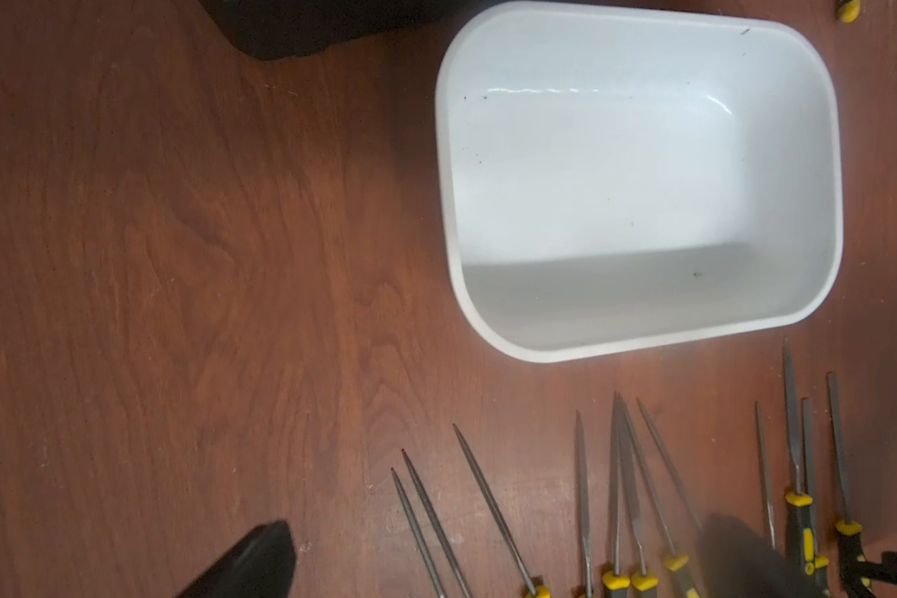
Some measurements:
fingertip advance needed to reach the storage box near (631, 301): 7.7 in
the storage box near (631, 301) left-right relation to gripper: Right
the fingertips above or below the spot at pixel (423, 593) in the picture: Above
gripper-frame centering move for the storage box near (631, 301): 3.4 in right; 2.2 in down
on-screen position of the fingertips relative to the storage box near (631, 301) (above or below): Below
